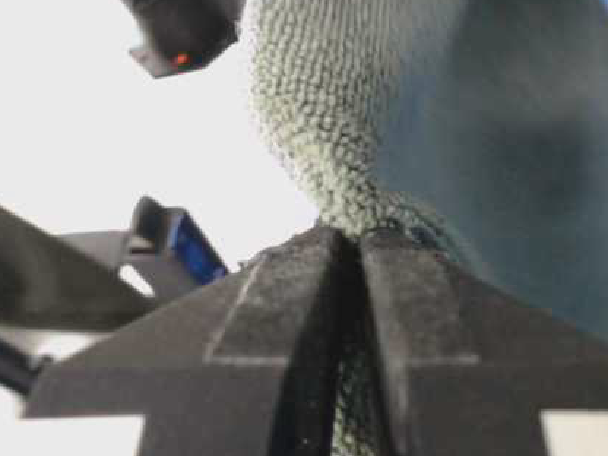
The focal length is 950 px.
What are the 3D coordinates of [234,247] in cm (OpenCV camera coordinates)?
(-5.4, 1.5, 74.3)

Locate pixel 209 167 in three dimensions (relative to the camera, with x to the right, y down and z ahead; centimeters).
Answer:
(-7.9, -5.1, 80.8)

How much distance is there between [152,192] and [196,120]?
0.079 meters

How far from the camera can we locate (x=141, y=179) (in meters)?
0.835

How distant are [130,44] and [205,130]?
0.583 ft

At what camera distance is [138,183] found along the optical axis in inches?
32.77

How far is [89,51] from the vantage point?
978mm

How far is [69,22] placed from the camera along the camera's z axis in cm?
102.6

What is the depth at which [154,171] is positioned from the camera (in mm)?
833

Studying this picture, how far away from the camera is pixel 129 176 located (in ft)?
2.769

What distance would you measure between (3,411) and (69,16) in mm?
466

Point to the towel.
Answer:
(395, 16)

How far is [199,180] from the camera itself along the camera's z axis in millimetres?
803

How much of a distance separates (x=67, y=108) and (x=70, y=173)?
0.091m

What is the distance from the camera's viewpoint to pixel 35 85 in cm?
98.1
